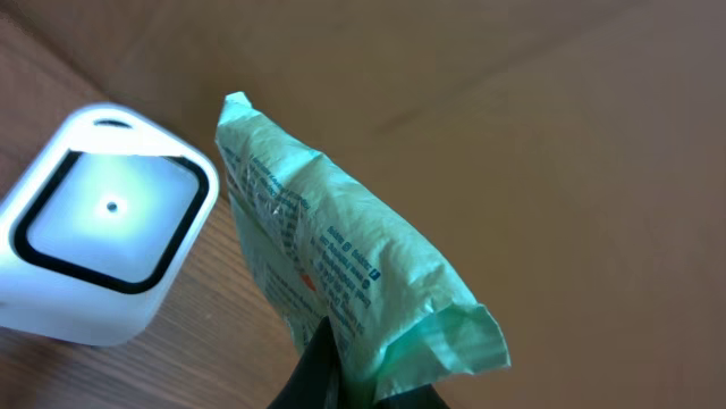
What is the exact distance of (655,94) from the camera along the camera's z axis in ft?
0.648

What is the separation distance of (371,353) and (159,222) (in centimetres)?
19.8

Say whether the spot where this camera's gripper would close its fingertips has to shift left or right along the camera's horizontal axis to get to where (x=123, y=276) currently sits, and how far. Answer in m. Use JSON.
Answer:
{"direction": "left", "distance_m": 0.134}

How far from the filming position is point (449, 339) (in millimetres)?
72

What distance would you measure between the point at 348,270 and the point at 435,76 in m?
0.183

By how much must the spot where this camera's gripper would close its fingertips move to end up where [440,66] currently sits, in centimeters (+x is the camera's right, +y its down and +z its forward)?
(4.9, -11.7, 12.7)

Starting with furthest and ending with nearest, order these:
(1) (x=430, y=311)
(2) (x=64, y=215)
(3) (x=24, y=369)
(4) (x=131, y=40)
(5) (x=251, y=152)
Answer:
(4) (x=131, y=40) > (3) (x=24, y=369) > (2) (x=64, y=215) > (5) (x=251, y=152) > (1) (x=430, y=311)

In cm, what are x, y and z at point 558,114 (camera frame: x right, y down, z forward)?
(12.2, -5.4, 22.3)

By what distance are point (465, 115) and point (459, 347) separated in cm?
19.5

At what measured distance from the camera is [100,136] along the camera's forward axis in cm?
20.5

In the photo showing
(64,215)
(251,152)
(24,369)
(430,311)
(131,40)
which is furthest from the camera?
(131,40)

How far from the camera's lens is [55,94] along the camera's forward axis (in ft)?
0.884

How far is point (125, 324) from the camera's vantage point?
23.7cm

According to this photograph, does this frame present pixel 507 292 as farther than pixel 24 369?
Yes

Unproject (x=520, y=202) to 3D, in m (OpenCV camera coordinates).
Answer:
(0.121, 0.000, 0.276)

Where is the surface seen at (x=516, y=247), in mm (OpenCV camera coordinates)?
(130, 37, 304)

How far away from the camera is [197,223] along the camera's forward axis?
237mm

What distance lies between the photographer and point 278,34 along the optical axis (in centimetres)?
23.5

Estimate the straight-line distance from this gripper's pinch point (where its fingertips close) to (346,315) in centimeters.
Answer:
2.3

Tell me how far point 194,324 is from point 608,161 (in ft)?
1.046

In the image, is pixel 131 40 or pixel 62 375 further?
pixel 131 40

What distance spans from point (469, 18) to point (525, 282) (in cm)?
23.1

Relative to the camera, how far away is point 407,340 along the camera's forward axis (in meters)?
0.069

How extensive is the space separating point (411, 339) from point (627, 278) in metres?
0.299

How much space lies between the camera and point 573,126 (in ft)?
0.741

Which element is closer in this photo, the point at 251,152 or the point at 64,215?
the point at 251,152

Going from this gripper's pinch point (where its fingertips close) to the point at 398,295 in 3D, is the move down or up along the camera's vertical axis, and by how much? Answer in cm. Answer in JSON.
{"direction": "up", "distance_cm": 1.7}
